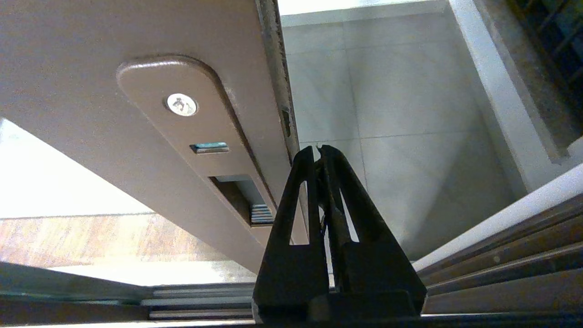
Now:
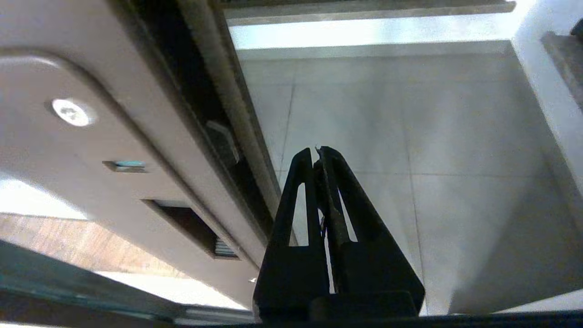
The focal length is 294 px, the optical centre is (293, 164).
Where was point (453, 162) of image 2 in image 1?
[398, 123]
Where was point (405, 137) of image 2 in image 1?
[353, 103]
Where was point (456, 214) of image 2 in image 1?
[401, 172]
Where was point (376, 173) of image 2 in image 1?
[327, 141]
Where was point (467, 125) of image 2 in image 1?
[410, 87]
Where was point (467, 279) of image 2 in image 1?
[413, 229]
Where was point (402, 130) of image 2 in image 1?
[350, 96]
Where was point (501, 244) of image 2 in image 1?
[441, 195]
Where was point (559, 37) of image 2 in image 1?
out of view
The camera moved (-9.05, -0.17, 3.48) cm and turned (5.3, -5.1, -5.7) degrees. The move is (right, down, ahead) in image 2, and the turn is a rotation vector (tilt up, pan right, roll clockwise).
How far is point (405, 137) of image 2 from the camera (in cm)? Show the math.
In image 1: (353, 103)
Lens distortion: small
Corrected for the turn = (353, 103) rotated by (-5.3, 5.1, 5.7) degrees = (384, 137)
Parallax in x = 384 - 405 = -21 px
Pixels from centre = 384 - 293 = 91 px
Depth = (focal length · move right - pixels from centre · move ahead) / parallax = (294 · (-9.05) - 91 · 3.48) / (-21) = (-2660.7 - 316.68) / (-21) = -2977.38 / (-21) = 141.8 cm
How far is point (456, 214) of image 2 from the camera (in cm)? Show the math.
In image 1: (401, 172)
Lens distortion: small
Corrected for the turn = (401, 172) rotated by (-5.3, 5.1, 5.7) degrees = (430, 213)
Parallax in x = 430 - 456 = -26 px
Pixels from centre = 430 - 293 = 137 px
Depth = (focal length · move right - pixels from centre · move ahead) / parallax = (294 · (-9.05) - 137 · 3.48) / (-26) = (-2660.7 - 476.76) / (-26) = -3137.46 / (-26) = 120.7 cm
